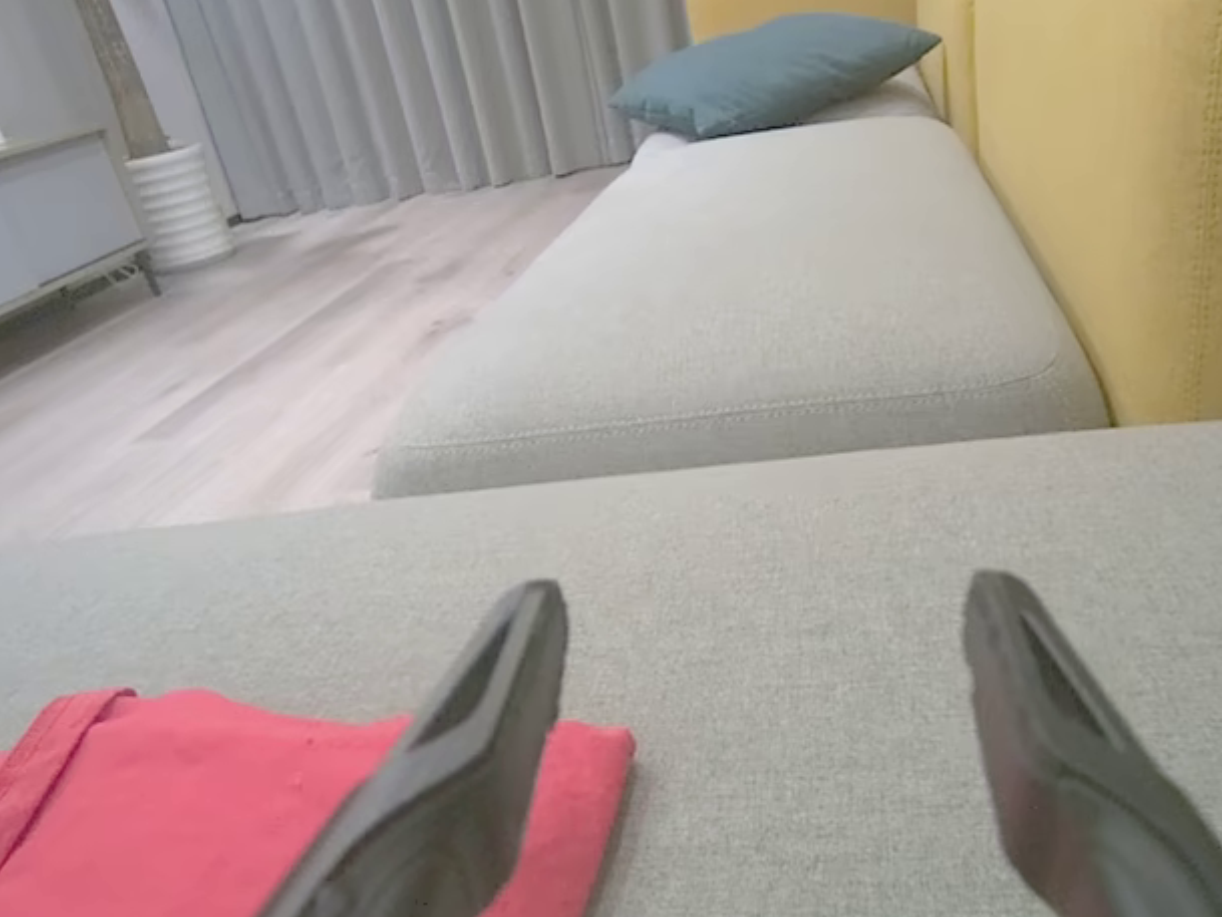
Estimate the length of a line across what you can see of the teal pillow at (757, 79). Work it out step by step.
Physical size ≈ 53.3 cm
Endpoints: (633, 118), (917, 29)
Apparent size = √((917 − 633)² + (118 − 29)²) = 298 px
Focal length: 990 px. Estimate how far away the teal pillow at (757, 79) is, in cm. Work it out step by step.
Depth = focal length × physical size ÷ apparent size = 990 × 53.3 ÷ 298 = 177.1 cm
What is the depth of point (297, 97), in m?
3.760
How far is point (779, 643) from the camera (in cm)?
37.1
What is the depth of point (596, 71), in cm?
362.5
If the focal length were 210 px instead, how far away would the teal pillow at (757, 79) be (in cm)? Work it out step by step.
Depth = focal length × physical size ÷ apparent size = 210 × 53.3 ÷ 298 = 37.6 cm
